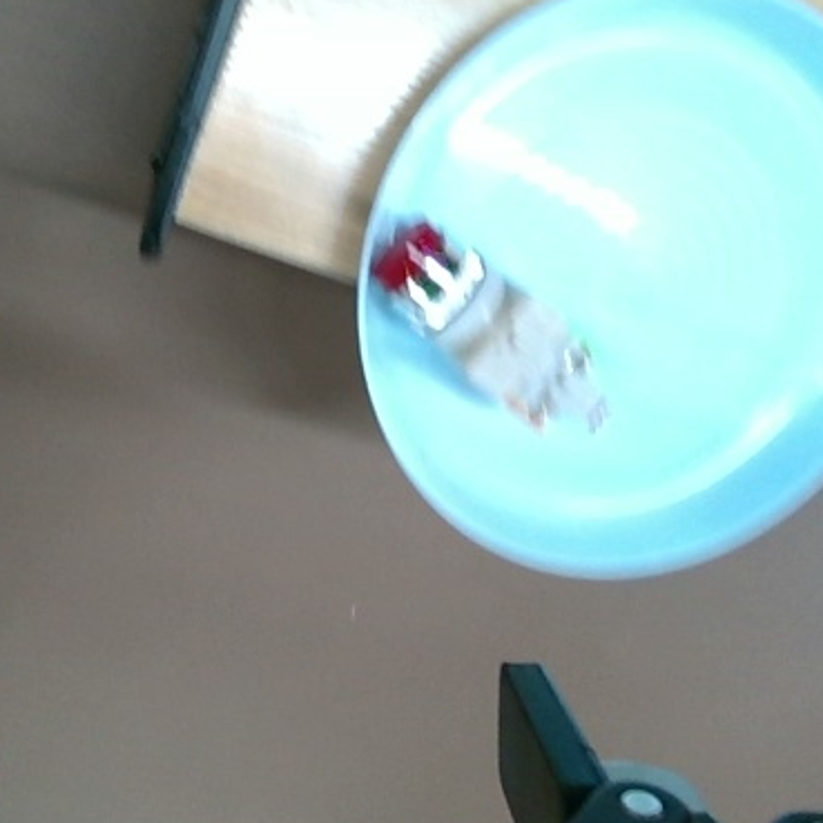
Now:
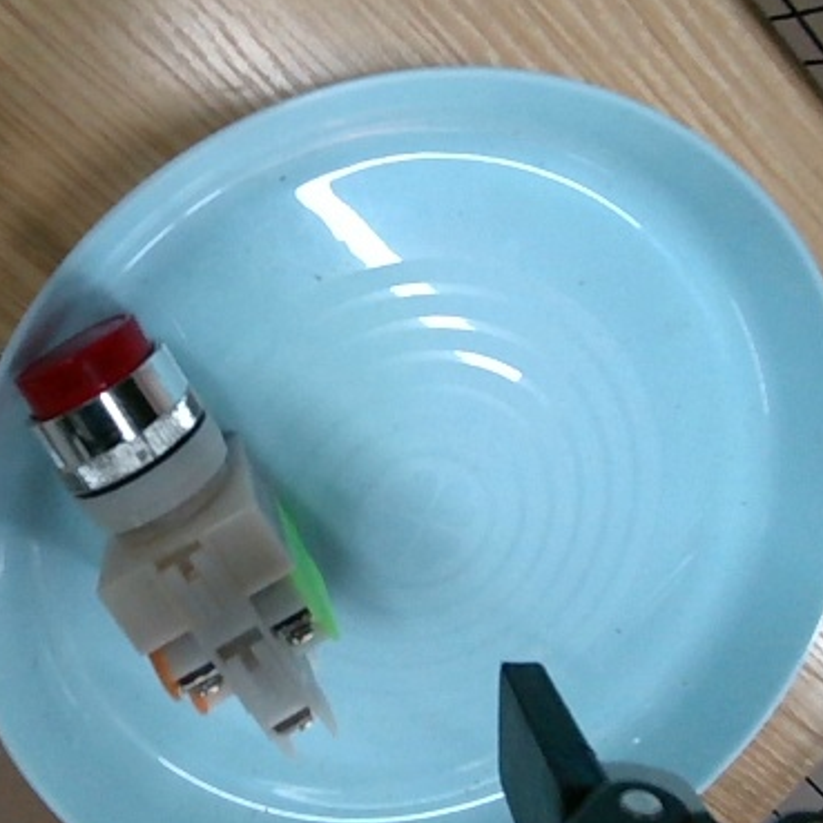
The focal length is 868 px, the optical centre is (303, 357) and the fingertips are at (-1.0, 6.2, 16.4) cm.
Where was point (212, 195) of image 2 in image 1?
[442, 137]
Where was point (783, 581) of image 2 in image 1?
out of view
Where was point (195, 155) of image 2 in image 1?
[420, 119]
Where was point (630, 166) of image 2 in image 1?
[684, 11]
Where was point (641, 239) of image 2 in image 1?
[707, 53]
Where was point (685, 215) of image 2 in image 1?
[732, 26]
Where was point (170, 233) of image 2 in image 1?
[423, 170]
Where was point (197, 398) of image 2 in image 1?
[478, 253]
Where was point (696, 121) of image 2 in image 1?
out of view
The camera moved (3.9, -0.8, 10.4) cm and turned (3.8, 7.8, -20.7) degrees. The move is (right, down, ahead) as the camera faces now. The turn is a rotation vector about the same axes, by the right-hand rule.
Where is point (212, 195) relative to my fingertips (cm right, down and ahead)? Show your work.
In image 1: (442, 137)
Lens distortion: small
With the camera's turn undone = (442, 137) rotated by (-3.8, -7.8, 20.7) degrees = (380, 240)
Shift in x = 380 - 212 = 168 px
Pixels from centre = 380 - 303 = 77 px
Depth = (focal length × move right - pixels from centre × move ahead) / shift = (868 × 3.9 - 77 × 10.4) / 168 = (3385.2 - 800.8) / 168 = 2584.4 / 168 = 15.4 cm
Right of the camera = (x - centre x) × depth / focal length = (212 - 303) × 15.4 / 868 = -1.6 cm
Down from the camera = (y - centre y) × depth / focal length = (195 - 357) × 15.4 / 868 = -2.9 cm
From the fingertips = (right, down, depth) - fingertips = (-1.6, -2.9, 15.4) - (-1.0, 6.2, 16.4) = (-0.6, -9.1, -1.0) cm
Between the fingers? no
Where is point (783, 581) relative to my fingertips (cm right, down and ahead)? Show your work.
In image 1: out of view, so can't triangulate
Depth ≈ 19.6 cm
Right of the camera ≈ 11.0 cm
Down from the camera ≈ 5.1 cm
From the fingertips = (right, down, depth) - fingertips = (11.0, 5.1, 19.6) - (-1.0, 6.2, 16.4) = (12.0, -1.1, 3.2) cm
Between the fingers? no
